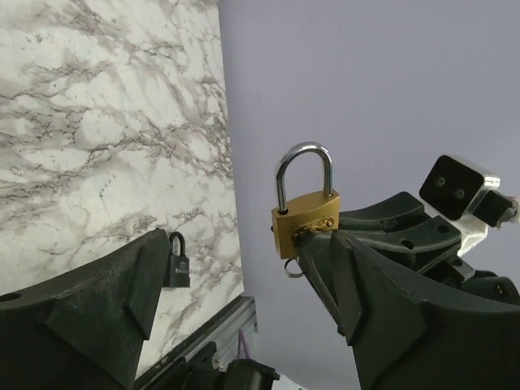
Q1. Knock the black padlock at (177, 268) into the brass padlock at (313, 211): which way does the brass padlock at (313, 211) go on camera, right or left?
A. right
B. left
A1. A

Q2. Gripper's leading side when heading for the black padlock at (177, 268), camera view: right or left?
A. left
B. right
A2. A

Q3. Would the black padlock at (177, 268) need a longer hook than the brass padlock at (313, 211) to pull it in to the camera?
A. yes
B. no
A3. A

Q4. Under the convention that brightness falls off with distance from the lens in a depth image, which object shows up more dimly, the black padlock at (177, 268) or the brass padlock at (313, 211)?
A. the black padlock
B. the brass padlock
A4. A

